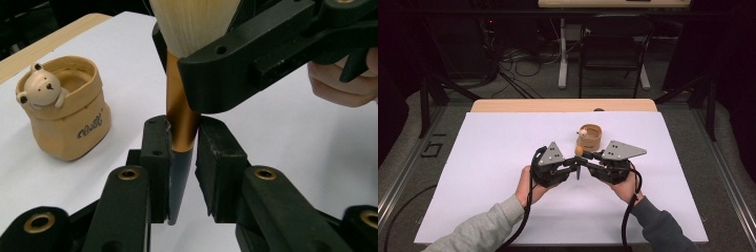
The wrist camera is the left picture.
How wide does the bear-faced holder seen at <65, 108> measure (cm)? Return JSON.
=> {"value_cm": 7.2}
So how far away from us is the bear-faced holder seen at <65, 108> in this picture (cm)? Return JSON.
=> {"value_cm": 21.7}
